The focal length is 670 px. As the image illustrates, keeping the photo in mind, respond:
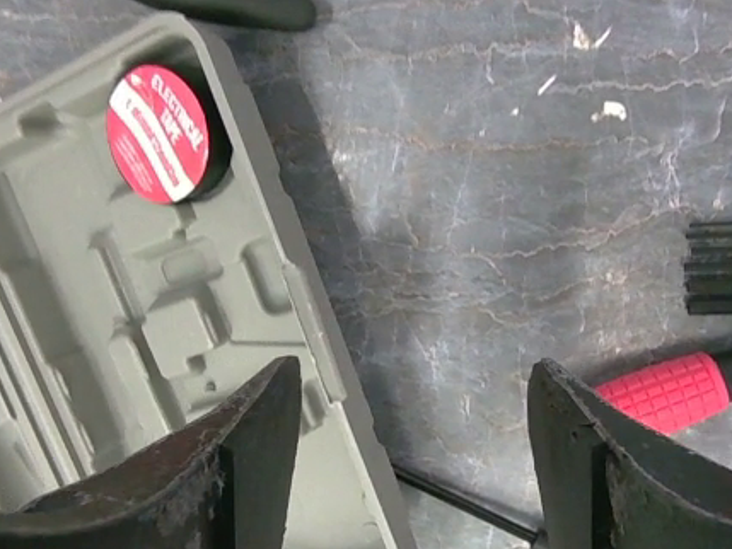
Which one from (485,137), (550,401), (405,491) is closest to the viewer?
(550,401)

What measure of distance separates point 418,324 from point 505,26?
0.344ft

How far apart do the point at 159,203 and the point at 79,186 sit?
50 mm

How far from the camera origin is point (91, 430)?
26.3 centimetres

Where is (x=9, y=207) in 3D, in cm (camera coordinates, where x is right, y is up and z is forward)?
(-13.6, 2.6, 26.7)

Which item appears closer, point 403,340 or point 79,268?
point 403,340

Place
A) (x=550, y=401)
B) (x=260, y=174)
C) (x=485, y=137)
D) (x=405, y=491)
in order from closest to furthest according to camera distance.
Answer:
(x=550, y=401), (x=260, y=174), (x=485, y=137), (x=405, y=491)

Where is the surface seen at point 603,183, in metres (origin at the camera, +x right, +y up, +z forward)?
(0.079, 0.030, 0.217)

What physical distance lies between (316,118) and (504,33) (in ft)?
0.228

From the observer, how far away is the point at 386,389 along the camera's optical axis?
9.73 inches

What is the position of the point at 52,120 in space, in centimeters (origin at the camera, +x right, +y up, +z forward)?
(-10.7, 5.3, 24.0)

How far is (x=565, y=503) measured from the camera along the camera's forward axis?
0.360 ft

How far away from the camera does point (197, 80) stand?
0.683 feet

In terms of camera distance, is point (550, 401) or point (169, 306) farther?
point (169, 306)

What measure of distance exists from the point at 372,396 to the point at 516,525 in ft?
0.233

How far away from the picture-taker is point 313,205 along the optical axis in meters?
0.242

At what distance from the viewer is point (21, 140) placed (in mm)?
242

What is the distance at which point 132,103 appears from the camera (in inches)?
8.50

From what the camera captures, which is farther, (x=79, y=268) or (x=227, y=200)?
(x=79, y=268)

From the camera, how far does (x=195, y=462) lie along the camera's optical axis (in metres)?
0.091

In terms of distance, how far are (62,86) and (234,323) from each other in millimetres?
95

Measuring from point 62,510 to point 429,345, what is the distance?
0.176 meters

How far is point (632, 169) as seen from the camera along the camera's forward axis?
0.703 feet
